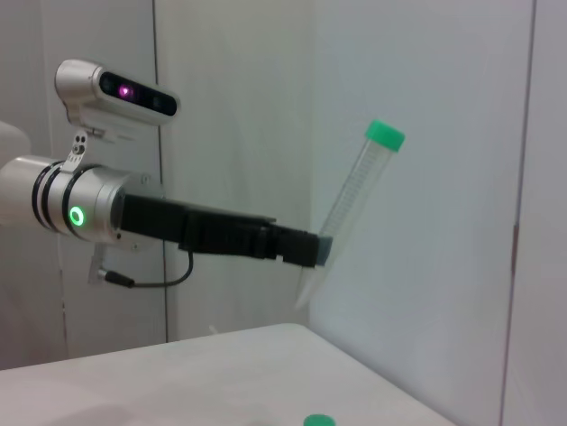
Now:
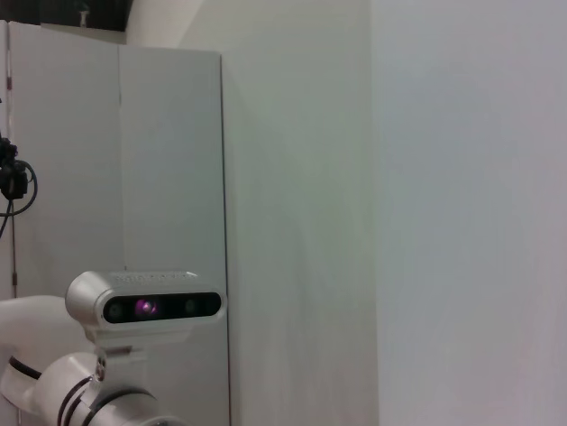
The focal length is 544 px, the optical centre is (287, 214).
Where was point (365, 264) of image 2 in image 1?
[300, 151]
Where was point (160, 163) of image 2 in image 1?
[85, 48]
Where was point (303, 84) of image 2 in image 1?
out of view
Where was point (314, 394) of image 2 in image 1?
[248, 276]
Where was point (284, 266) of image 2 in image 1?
[220, 157]
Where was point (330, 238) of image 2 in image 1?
[266, 127]
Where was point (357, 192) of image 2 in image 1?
[294, 79]
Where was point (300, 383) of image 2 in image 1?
[235, 267]
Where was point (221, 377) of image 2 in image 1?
[156, 268]
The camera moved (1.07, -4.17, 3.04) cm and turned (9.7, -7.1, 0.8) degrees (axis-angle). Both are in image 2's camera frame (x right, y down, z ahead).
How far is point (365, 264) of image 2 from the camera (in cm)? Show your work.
In image 1: (300, 151)
Lens distortion: small
Corrected for the turn = (300, 151) rotated by (-9.7, 7.1, -0.8) degrees = (368, 243)
Disparity in y = 243 - 264 = -21 px
Pixels from centre = 243 - 214 = 29 px
Depth = (focal length * move down - pixels from centre * move ahead) / disparity = (544 * (-4.17) - 29 * 3.04) / (-21) = (-2268.48 - 88.16) / (-21) = -2356.64 / (-21) = 112.2 cm
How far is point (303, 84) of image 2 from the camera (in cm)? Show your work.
In image 1: out of view, so can't triangulate
Depth by eye: about 136.6 cm
